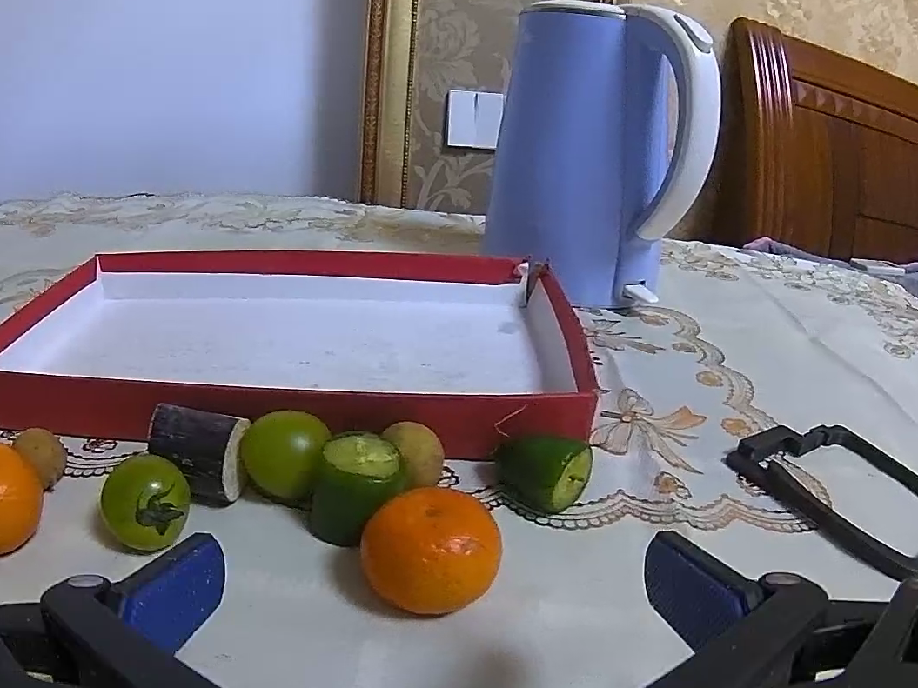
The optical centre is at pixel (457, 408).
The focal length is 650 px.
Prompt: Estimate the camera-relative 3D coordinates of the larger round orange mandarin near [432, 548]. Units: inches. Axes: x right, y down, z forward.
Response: (-0.1, 2.0, 7.6)

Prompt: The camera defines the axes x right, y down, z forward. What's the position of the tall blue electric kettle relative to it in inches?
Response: (4.4, -5.6, 17.7)

